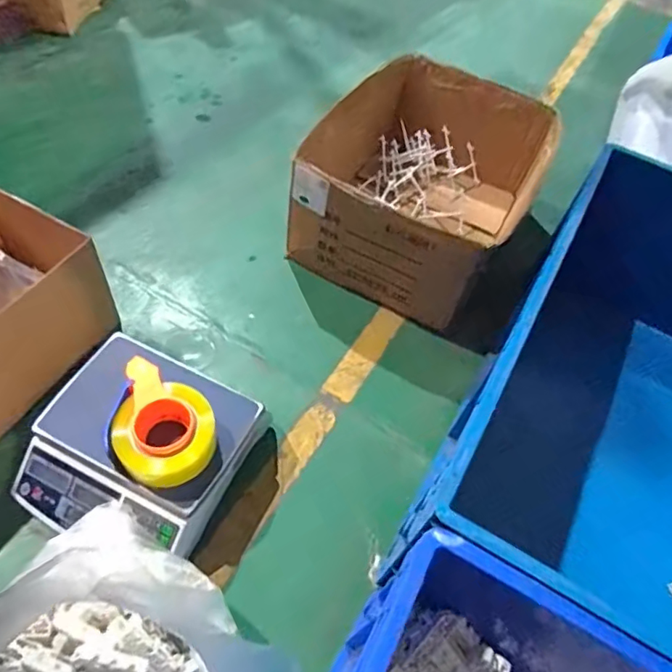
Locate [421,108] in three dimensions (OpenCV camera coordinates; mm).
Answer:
(215, -574, 1321)

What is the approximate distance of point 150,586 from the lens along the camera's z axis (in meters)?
0.451

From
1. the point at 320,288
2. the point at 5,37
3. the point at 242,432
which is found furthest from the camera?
the point at 5,37

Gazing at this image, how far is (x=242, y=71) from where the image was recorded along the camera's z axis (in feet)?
5.634

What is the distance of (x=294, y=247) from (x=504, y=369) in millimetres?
653

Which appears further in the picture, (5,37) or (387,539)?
(5,37)

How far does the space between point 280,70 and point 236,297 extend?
105.6 centimetres

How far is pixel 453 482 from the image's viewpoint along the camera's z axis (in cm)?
52.8

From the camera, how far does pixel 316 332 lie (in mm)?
1049

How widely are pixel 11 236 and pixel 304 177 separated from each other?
534mm

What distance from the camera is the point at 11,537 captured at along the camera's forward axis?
30.29 inches

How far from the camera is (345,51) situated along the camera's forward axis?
1.885 m

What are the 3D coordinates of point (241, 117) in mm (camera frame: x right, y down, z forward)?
(-277, -640, 1530)

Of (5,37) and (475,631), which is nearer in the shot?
(475,631)

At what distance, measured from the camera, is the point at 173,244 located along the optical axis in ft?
3.806

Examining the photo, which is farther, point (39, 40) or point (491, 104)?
point (39, 40)

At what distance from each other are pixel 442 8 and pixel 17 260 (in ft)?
6.223

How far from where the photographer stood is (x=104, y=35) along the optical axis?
1.691 metres

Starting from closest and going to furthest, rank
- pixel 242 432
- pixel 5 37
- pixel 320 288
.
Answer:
pixel 242 432 < pixel 320 288 < pixel 5 37

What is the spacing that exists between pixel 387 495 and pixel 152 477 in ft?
1.248

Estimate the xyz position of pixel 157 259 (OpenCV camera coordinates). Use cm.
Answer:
(-38.2, -16.4, 112.3)

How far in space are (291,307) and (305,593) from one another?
53.9 centimetres

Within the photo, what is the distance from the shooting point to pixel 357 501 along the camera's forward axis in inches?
33.95
